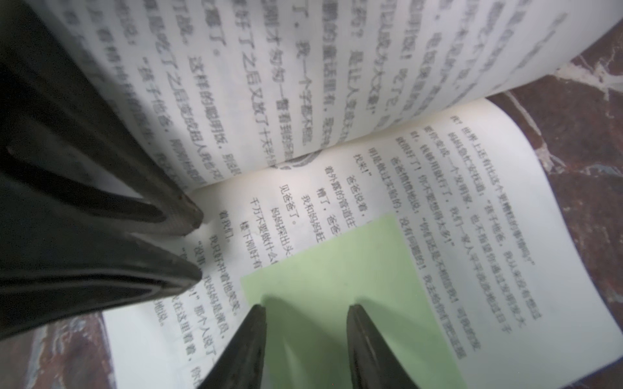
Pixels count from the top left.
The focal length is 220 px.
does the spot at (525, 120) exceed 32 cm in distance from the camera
No.

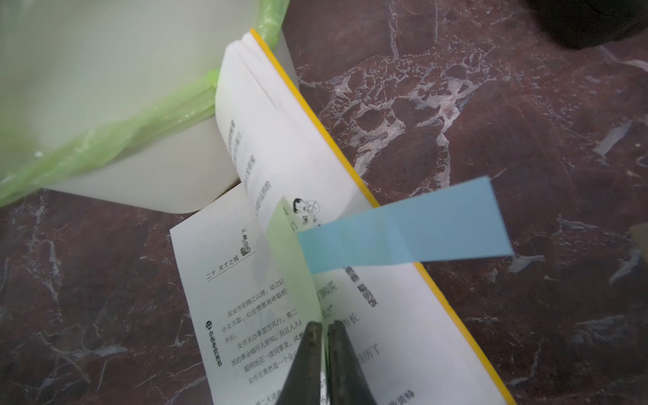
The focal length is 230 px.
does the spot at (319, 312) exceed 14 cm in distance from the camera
No.

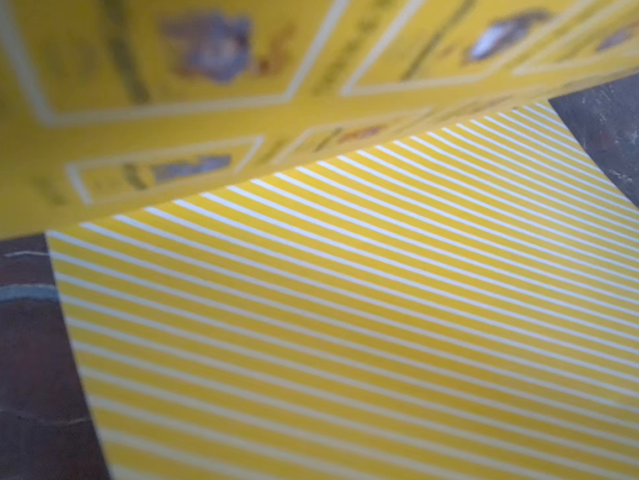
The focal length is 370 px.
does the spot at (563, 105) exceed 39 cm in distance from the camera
No.

